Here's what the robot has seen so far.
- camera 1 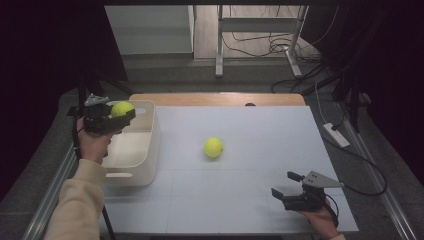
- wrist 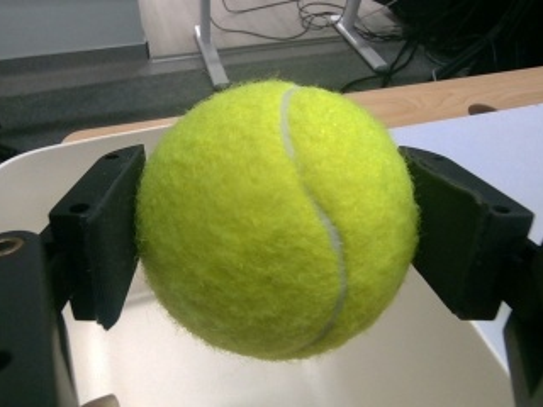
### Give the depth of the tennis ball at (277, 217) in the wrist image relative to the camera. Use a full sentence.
The distance from the camera to the tennis ball at (277, 217) in the wrist image is 7.5 cm.

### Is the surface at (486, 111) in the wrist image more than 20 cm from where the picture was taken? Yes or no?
Yes

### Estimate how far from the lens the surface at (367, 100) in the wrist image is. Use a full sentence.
The distance from the camera to the surface at (367, 100) in the wrist image comes out to 51.8 cm.

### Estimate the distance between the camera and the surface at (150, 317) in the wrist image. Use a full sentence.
The surface at (150, 317) in the wrist image is at a depth of 27.1 cm.

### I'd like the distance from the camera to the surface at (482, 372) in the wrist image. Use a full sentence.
Seen from the camera, the surface at (482, 372) in the wrist image lies at a depth of 14.0 cm.

